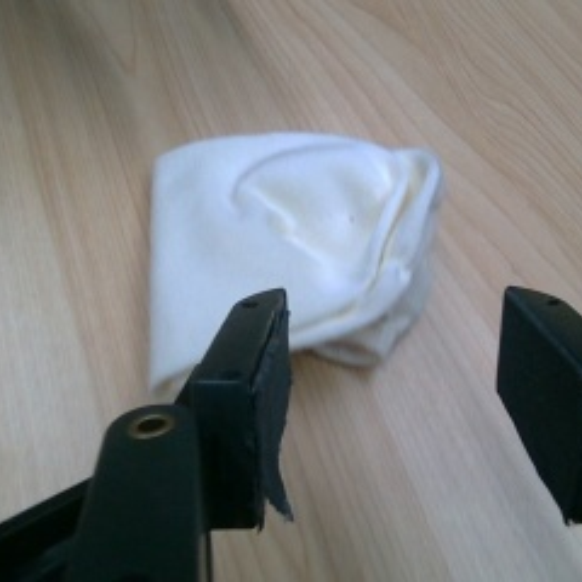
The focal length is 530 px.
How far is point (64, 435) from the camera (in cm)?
14.4
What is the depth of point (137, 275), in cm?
17.1
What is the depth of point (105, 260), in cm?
17.1
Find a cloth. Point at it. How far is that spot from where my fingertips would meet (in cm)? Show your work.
Where the fingertips would meet: at (394, 321), depth ~ 11.2 cm
Cloth: at (292, 212), depth ~ 16.1 cm
Forward = object depth - fingertip depth = 16.1 - 11.2 = 4.9 cm
Right of the fingertips ~ -2.7 cm
Down from the fingertips ~ -3.0 cm
Straight-line distance = sqrt(forward**2 + right**2 + down**2) = sqrt(4.9**2 + (-2.7)**2 + (-3.0)**2) = 6.3 cm
